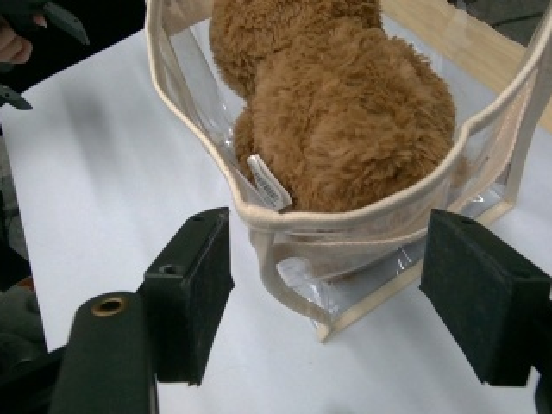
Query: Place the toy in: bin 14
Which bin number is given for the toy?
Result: Bin 14
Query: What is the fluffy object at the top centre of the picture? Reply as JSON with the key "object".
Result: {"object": "brown stuffed toy"}
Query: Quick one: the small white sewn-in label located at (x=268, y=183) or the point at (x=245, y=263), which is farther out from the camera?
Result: the point at (x=245, y=263)
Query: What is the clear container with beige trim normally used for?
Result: It is normally used for holding or carrying things while letting you see what is inside.
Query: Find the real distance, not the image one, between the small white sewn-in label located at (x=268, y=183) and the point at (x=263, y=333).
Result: 15.1 centimetres
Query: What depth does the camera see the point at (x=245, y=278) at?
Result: 33.9 centimetres
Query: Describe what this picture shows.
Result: A brown fluffy stuffed toy sits in a clear plastic bag with beige edging on a white surface, with dark gripper fingers reaching in from the bottom left and right.
